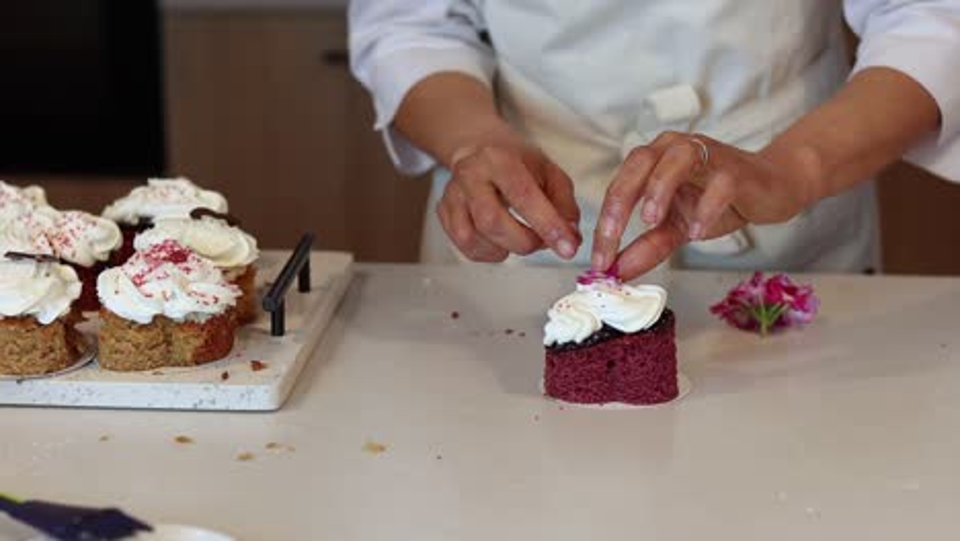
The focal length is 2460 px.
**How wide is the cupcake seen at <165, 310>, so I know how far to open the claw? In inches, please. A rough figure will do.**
roughly 3in

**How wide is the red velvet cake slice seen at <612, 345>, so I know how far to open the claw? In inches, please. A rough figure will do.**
roughly 3in

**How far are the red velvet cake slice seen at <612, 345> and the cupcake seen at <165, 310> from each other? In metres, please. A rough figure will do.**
roughly 0.24m

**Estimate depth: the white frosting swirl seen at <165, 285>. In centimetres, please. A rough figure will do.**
roughly 133cm

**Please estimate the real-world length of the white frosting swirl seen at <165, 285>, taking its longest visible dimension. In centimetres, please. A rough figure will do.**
roughly 8cm

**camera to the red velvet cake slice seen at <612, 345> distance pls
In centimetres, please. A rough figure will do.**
roughly 133cm

